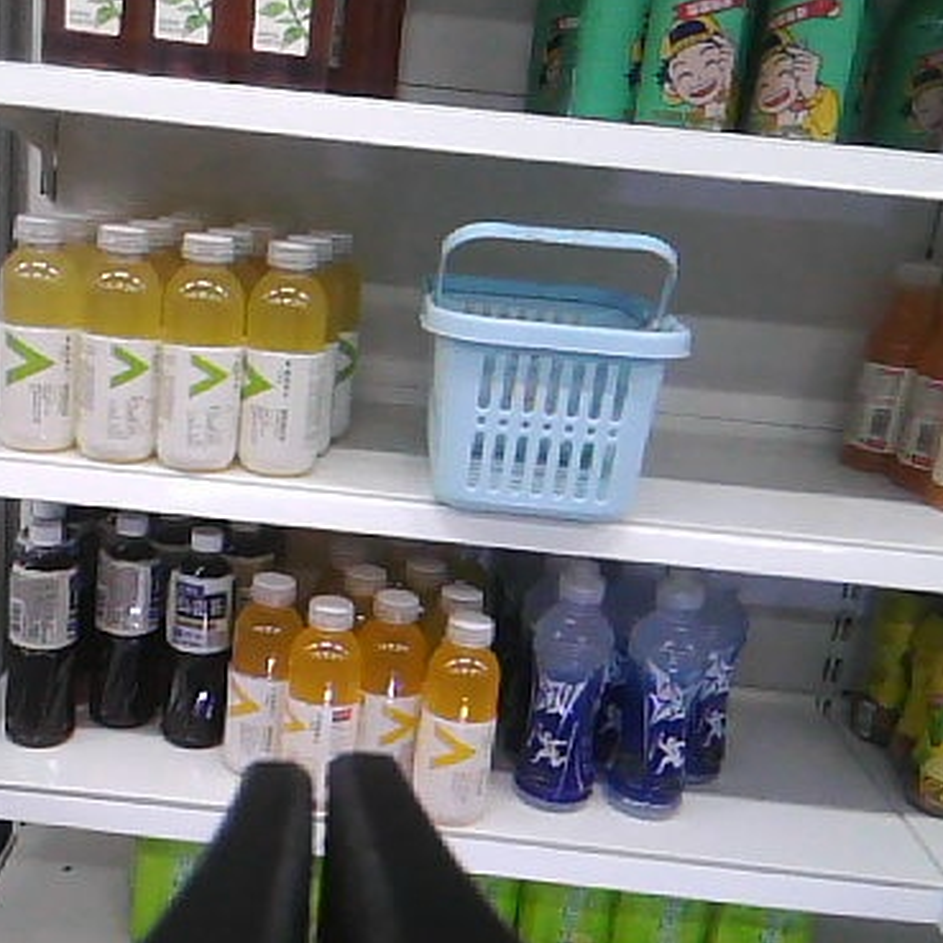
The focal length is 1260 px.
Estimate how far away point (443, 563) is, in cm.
108.6
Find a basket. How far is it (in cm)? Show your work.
Pixel: (545, 371)
Edges: (433, 364), (662, 380)
Apparent span = sqrt((662 - 433)**2 + (380 - 364)**2) = 230 px
Physical span ~ 17.0 cm
Distance = focal length * physical span / apparent span = 1260 * 17.0 / 230 = 93.1 cm
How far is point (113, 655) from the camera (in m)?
1.02
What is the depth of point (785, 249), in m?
1.27
